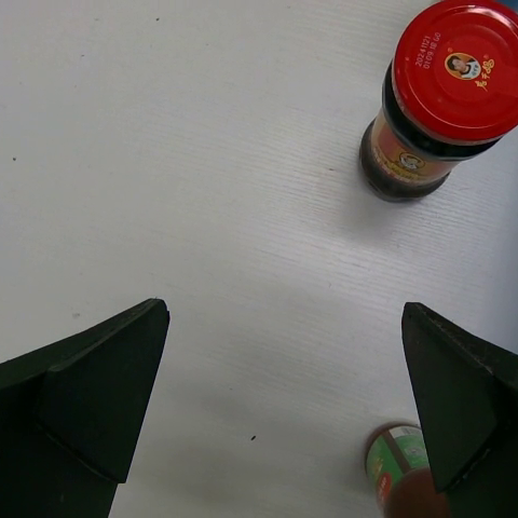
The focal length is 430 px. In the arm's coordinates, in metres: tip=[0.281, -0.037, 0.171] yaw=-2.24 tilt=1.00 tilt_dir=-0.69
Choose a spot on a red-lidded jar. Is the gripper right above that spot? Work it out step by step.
Red-lidded jar: pixel (464, 78)
Spot straight below the gripper: (285, 310)
Gap right in the image ≈ 0.079 m
Gap up in the image ≈ 0.100 m
Image right, in the arm's axes = (cos(yaw), sin(yaw)) = (cos(-2.24), sin(-2.24)) = (-0.620, -0.784)
Image up, in the arm's axes = (-sin(yaw), cos(yaw)) = (0.784, -0.620)
Move = gap right · image right + gap up · image up = 0.079 · (-0.620, -0.784) + 0.100 · (0.784, -0.620) = (0.029, -0.124) m
New position = tip + move = (0.281, -0.037) + (0.029, -0.124) = (0.310, -0.161) m
Length of the move = √(0.029² + (-0.124)²) = 0.127 m
Lined up (within 0.02 m)? 0.127 ≥ 0.02, so no
